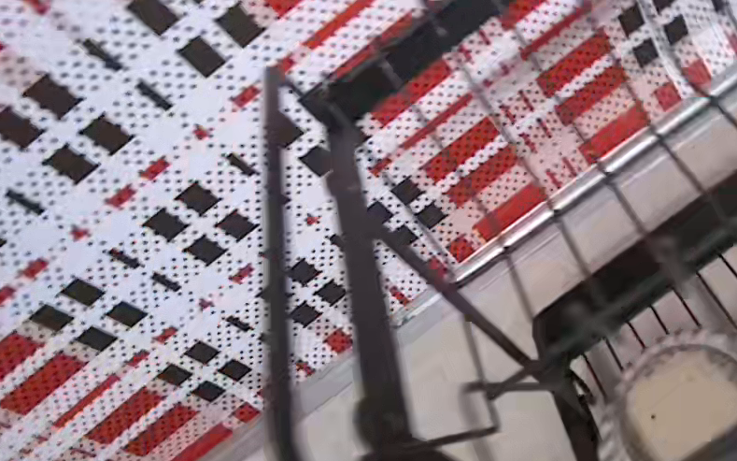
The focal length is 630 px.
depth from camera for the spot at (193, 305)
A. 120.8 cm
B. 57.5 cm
B. 57.5 cm
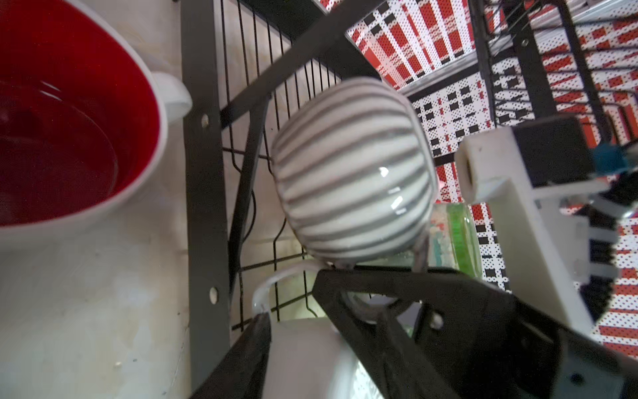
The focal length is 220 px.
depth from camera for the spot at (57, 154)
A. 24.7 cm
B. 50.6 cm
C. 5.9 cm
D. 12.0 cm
D. 12.0 cm
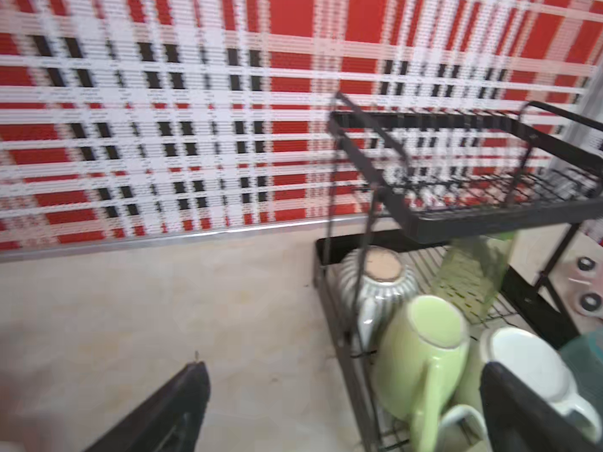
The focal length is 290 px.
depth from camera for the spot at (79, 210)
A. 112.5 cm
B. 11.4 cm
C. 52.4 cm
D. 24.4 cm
C. 52.4 cm
